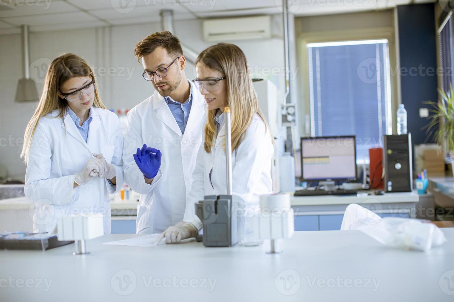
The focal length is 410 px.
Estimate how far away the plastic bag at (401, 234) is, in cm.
105.3
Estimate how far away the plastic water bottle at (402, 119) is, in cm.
413.3
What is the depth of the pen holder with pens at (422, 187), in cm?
326.4
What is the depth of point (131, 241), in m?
1.28
